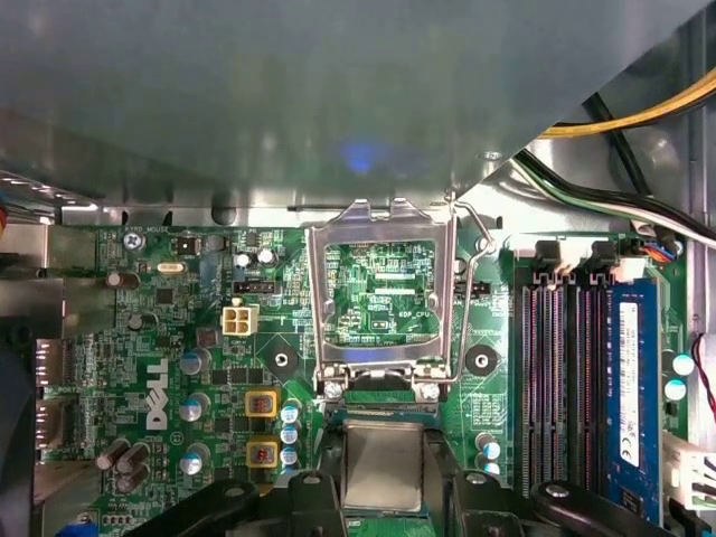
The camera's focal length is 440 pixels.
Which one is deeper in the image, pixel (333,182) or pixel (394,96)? Pixel (333,182).
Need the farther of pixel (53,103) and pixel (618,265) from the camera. Pixel (618,265).
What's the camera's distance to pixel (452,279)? Roughly 147 mm.
